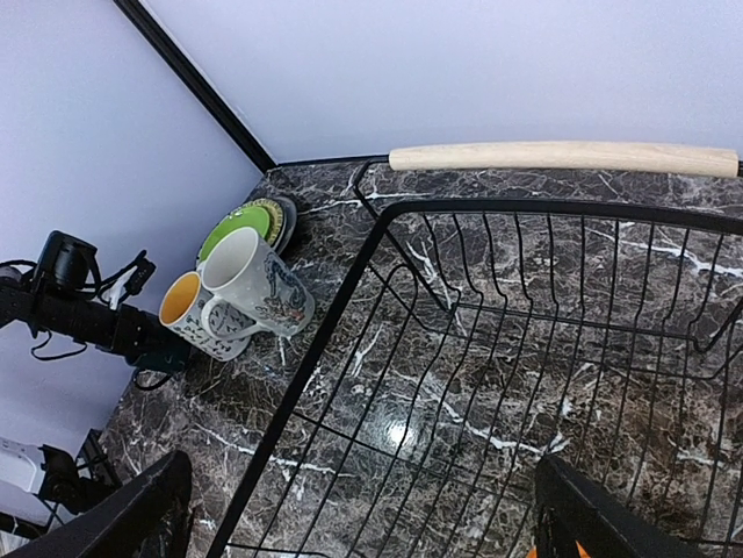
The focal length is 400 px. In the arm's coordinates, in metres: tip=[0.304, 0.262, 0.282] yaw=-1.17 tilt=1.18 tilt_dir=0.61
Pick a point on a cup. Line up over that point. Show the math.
Cup: at (244, 272)
Going straight down, the gripper lands at: (509, 521)
Gap right in the picture ~ -0.217 m
Gap up in the picture ~ 0.258 m
Picture right, in the arm's axes = (cos(yaw), sin(yaw)) = (cos(-1.17), sin(-1.17)) = (0.390, -0.921)
Picture up, in the arm's axes = (-sin(yaw), cos(yaw)) = (0.921, 0.390)
Move = gap right * picture right + gap up * picture up = -0.217 * (0.390, -0.921) + 0.258 * (0.921, 0.390) = (0.153, 0.300) m
New position = tip + move = (0.304, 0.262) + (0.153, 0.300) = (0.457, 0.562) m
Length of the move = sqrt(0.153**2 + 0.300**2) = 0.337 m
Lined up already (within 0.02 m)? 0.337 >= 0.02, so no
